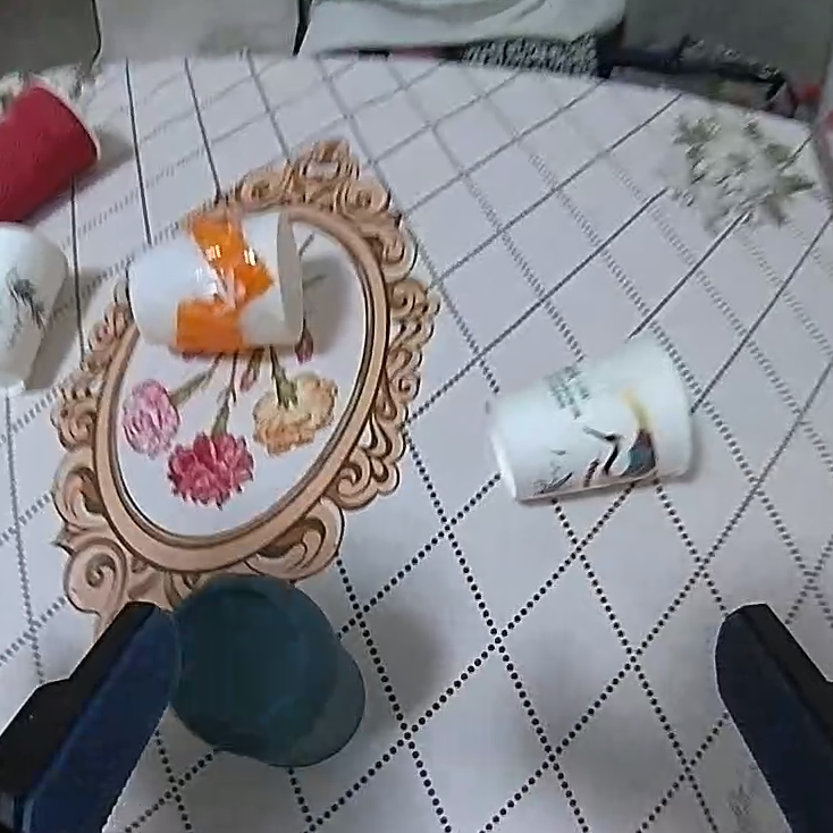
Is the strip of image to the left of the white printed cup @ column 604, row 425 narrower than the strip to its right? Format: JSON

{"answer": "no"}

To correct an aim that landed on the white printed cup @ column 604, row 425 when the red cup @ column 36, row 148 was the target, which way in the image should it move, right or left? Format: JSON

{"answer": "left"}

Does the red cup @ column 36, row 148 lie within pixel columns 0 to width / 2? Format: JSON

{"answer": "yes"}

